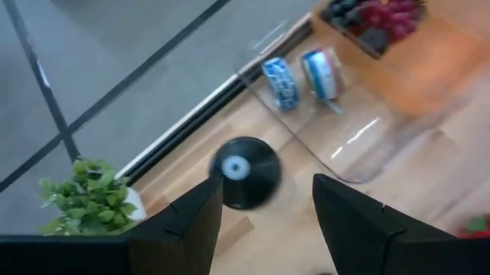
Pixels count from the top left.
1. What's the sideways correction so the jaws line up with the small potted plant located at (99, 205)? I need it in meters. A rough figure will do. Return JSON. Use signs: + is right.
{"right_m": -0.22}
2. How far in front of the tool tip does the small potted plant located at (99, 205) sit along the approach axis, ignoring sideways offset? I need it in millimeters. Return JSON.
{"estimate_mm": 194}
